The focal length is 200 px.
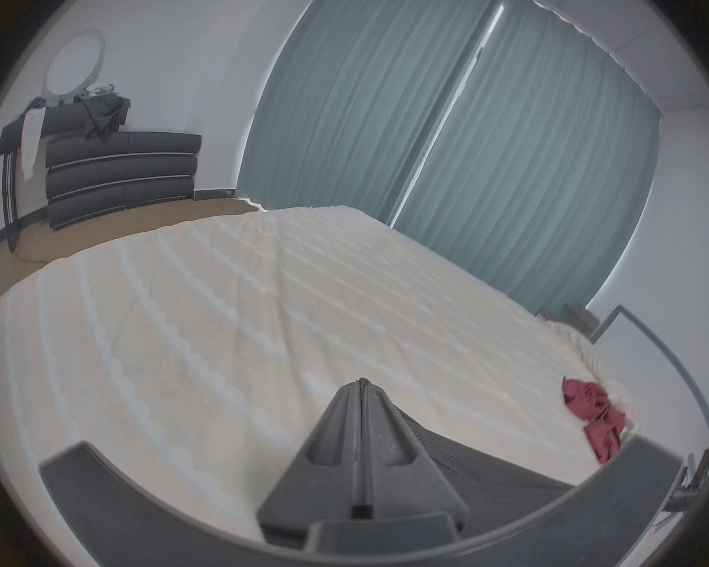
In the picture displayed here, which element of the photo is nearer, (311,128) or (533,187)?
(533,187)

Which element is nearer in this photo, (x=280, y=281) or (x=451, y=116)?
(x=280, y=281)

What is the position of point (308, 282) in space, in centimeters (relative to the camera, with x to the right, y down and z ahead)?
(-8.6, -0.1, 36.8)

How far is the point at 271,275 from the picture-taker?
1.103 feet

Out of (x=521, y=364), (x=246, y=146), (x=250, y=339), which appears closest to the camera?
(x=250, y=339)

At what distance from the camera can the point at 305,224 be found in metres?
0.615

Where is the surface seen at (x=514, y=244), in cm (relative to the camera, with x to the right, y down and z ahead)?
(112.8, -27.7, 116.1)

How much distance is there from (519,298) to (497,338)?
46.27 inches

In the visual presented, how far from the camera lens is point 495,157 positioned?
996 millimetres

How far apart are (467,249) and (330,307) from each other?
4.267 ft

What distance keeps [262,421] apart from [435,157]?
151.3cm

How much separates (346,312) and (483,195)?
4.380ft

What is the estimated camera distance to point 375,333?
12.79 inches

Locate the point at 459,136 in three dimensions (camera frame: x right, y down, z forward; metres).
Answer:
(0.676, -0.962, 1.023)

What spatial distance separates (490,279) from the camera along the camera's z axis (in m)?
1.304

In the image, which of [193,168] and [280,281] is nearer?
[280,281]

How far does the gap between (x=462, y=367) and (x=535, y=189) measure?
1.428 metres

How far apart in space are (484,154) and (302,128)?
1.350m

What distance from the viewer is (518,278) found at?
123.1 cm

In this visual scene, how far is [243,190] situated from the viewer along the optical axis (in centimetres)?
174.9

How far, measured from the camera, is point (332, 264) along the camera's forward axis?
18.40 inches

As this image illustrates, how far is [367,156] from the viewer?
1.281 m

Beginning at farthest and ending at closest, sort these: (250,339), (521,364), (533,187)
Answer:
1. (533,187)
2. (521,364)
3. (250,339)
